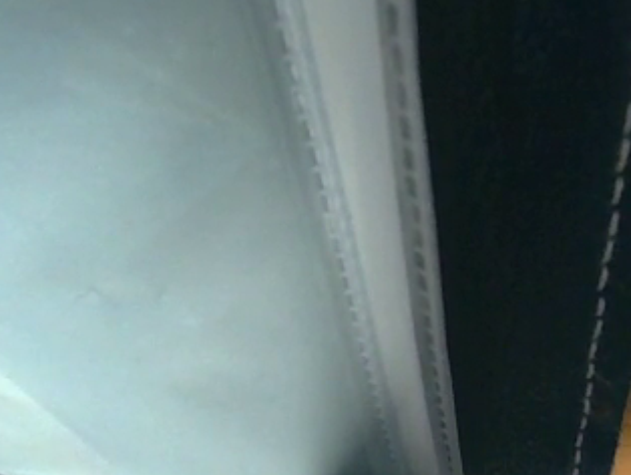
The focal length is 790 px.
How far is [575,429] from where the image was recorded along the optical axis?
0.243ft

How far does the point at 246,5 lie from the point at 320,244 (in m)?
0.020

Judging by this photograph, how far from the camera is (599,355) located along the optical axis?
0.066 m

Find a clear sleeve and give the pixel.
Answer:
(77,164)

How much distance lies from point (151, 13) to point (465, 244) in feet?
0.090

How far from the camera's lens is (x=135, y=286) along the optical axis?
6.7 centimetres

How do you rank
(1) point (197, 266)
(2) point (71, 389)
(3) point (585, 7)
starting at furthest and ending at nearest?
(2) point (71, 389)
(1) point (197, 266)
(3) point (585, 7)

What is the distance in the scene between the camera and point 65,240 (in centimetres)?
6.4

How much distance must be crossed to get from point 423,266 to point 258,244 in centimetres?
1.3

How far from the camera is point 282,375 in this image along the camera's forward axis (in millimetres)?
74

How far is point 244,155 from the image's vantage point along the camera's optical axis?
54 millimetres

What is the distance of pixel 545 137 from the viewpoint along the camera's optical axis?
2.00 inches

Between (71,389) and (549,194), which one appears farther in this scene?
(71,389)

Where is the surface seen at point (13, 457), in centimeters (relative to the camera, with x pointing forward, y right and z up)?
(10.2, -3.9, -2.9)

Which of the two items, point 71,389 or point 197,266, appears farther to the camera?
point 71,389

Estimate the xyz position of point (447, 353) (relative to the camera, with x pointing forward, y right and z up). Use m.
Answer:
(0.068, 0.012, -0.010)

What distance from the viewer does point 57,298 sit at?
71mm

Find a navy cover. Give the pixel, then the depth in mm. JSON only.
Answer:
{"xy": [559, 105], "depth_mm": 49}

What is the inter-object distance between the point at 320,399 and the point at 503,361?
18mm
